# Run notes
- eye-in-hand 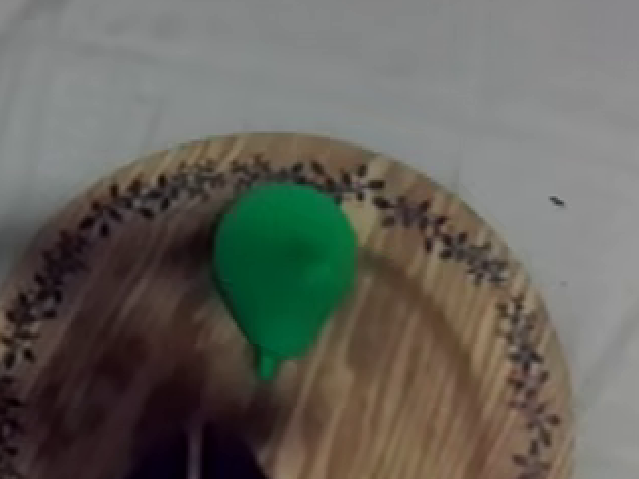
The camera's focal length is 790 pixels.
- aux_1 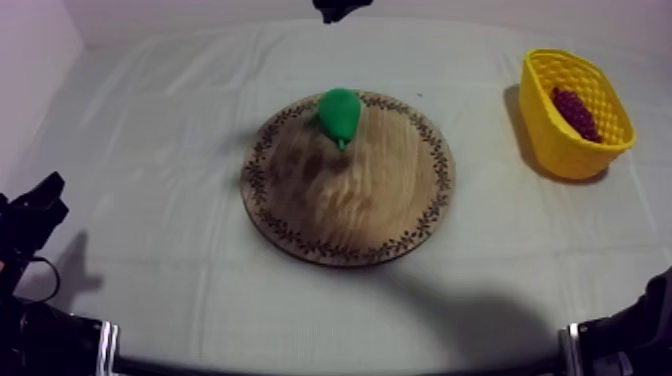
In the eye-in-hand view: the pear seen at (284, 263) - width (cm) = 6.4
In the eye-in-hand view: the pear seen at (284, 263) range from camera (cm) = 33.3
